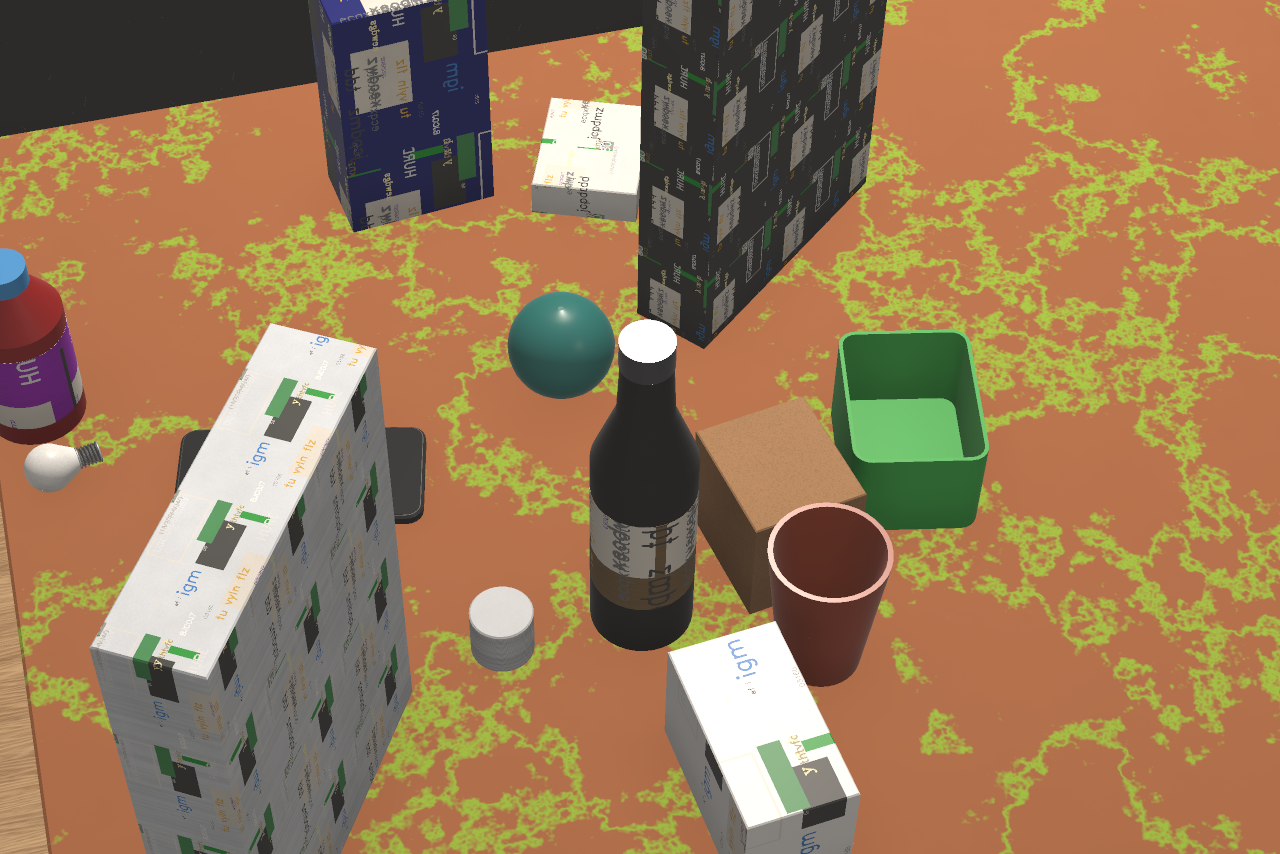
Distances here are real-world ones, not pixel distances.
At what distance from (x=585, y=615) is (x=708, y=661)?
0.13 metres

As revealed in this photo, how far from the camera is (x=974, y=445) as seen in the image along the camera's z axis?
1436 mm

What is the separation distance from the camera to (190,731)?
41.45 inches

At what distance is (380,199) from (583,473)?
0.834 feet

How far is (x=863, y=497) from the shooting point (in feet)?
4.46

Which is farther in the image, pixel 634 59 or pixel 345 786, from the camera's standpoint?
pixel 634 59

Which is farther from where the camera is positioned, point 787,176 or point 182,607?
point 787,176

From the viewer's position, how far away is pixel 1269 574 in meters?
1.42

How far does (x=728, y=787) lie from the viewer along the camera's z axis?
1.23 metres

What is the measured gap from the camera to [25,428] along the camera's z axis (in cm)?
146.3

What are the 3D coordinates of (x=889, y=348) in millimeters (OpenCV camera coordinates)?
(153, -48, 1468)

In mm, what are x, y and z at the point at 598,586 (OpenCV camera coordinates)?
(-23, 90, 1355)

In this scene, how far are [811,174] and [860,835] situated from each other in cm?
45.5

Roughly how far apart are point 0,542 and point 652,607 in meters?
1.20

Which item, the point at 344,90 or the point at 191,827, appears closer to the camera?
the point at 191,827

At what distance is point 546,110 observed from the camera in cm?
167.9

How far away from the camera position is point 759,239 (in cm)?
152.4

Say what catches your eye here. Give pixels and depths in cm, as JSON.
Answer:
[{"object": "box", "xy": [757, 748], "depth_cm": 124.7}, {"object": "bin", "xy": [911, 419], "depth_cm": 149.4}]
